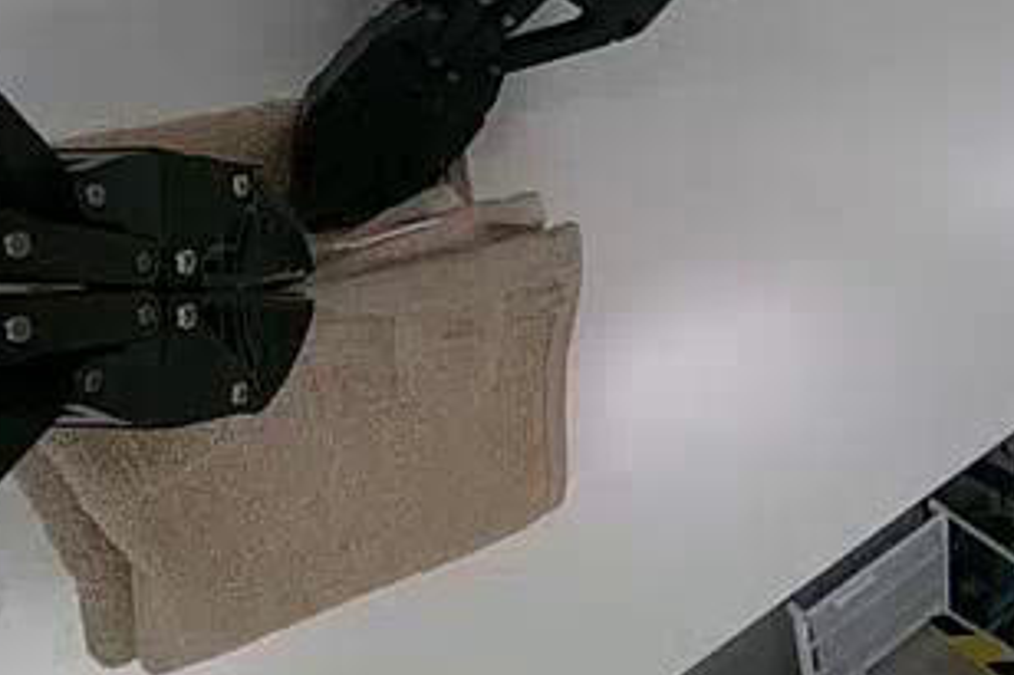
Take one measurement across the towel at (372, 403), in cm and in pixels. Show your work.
Actual size: about 21.6 cm
Opposite edges: (50, 538), (569, 322)
Apparent size = sqrt((569 - 50)^2 + (538 - 322)^2) = 562 px
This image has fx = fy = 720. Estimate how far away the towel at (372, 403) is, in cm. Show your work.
Distance from the camera = focal length * actual size / apparent size = 720 * 21.6 / 562 = 27.7 cm
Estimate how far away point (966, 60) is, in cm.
44.1
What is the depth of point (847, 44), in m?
0.40
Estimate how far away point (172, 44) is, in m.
0.26
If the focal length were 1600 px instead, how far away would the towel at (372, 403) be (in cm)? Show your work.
Distance from the camera = focal length * actual size / apparent size = 1600 * 21.6 / 562 = 61.5 cm
